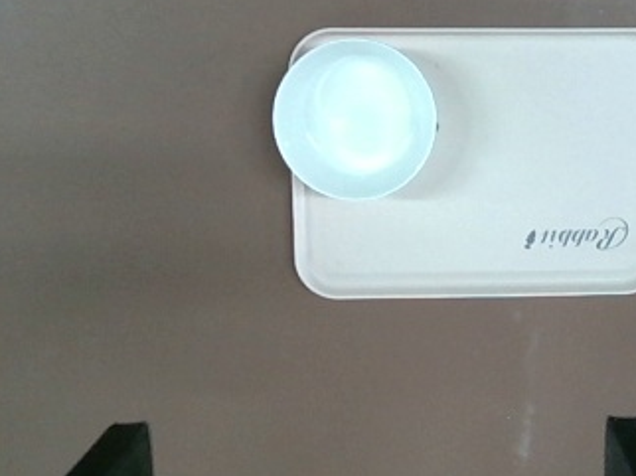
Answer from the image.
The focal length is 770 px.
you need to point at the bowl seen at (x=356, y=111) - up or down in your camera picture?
up
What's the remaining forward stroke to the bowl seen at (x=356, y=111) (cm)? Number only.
43.6
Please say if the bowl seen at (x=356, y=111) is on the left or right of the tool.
left
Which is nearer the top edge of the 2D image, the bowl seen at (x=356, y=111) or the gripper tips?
the bowl seen at (x=356, y=111)
